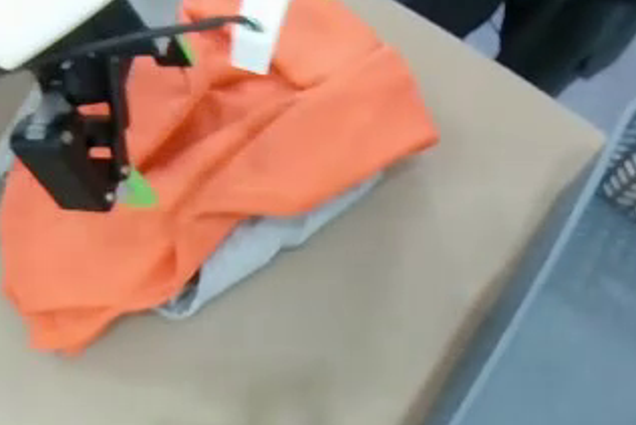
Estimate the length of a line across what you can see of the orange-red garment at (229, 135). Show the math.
Real span ~ 28.3 cm
Opposite edges: (5, 268), (383, 45)
Span in the image = sqrt((383 - 5)**2 + (268 - 45)**2) = 439 px
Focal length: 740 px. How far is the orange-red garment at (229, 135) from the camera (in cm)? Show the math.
Depth = focal length * real span / span in the image = 740 * 28.3 / 439 = 47.7 cm
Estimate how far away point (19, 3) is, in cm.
20.4
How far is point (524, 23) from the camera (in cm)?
81.3
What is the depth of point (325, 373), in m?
0.486
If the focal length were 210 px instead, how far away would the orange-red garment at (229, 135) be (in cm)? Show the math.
Depth = focal length * real span / span in the image = 210 * 28.3 / 439 = 13.5 cm
